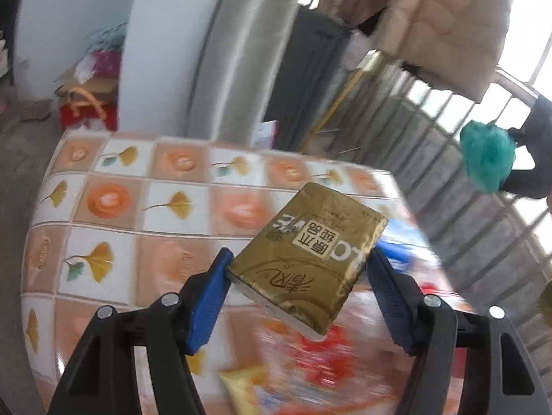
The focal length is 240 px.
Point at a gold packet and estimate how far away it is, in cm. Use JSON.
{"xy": [309, 255], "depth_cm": 10.7}
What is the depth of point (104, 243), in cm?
21.0
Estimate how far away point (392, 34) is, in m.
0.656
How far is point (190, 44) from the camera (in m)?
0.621
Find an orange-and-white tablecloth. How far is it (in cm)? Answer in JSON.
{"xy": [114, 204], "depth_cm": 25.1}
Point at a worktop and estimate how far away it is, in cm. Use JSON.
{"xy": [102, 173], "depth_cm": 27.1}
